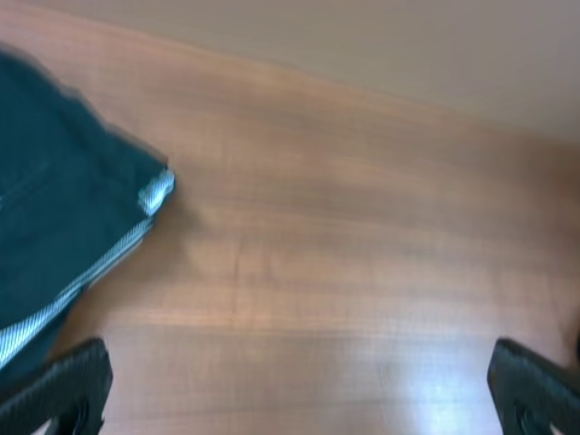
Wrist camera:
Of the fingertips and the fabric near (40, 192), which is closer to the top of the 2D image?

The fabric near (40, 192).

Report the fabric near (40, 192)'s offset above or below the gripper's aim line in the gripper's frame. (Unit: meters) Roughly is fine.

down by 0.05

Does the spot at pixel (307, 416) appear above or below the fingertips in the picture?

Below.

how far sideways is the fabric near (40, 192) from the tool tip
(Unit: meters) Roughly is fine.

left by 0.22

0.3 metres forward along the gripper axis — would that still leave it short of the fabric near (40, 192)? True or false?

False.

